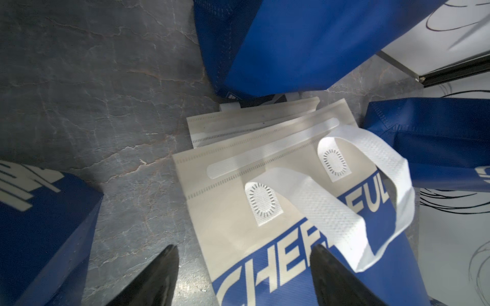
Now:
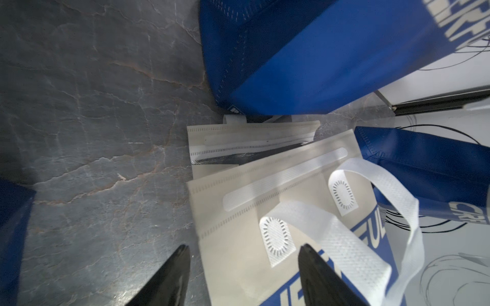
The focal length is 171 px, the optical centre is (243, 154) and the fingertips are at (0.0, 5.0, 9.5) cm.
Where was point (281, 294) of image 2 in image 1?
[268, 248]
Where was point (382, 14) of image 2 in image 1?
out of view
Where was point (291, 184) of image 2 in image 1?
[278, 155]
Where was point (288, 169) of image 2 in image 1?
[274, 142]
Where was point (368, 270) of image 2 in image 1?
[338, 221]
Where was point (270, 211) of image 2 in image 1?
[254, 178]
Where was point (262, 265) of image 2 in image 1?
[249, 224]
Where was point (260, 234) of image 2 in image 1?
[246, 198]
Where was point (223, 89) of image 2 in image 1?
[219, 79]
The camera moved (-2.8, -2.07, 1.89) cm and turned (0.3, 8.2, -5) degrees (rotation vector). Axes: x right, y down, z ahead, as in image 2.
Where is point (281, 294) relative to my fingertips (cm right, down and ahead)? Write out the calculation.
Same point in image 1: (268, 248)
Lens distortion: small
Without the rotation = (268, 248) rotated by (-0.3, -8.2, 5) degrees = (235, 249)
Parallax in x = 235 - 281 = -46 px
Pixels from centre = 235 - 243 = -8 px
Depth = (focal length * move right - pixels from centre * move ahead) / parallax = (171 * (-2.8) - (-8) * 1.89) / (-46) = (-478.8 - (-15.12)) / (-46) = -463.68 / (-46) = 10.1 cm
Right of the camera ≈ 2.2 cm
Down from the camera ≈ 7.7 cm
From the fingertips = (right, down, depth) - fingertips = (2.2, 7.7, 10.1) - (0.0, 5.0, 9.5) = (2.2, 2.7, 0.6) cm
Between the fingers? no
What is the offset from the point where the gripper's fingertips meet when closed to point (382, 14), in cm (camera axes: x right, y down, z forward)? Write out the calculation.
Same point in image 1: out of view, so can't triangulate
Estimated depth ≈ 8.0 cm
Right of the camera ≈ 6.5 cm
Down from the camera ≈ -6.2 cm
From the fingertips = (right, down, depth) - fingertips = (6.5, -6.2, 8.0) - (0.0, 5.0, 9.5) = (6.5, -11.2, -1.5) cm
Between the fingers? no
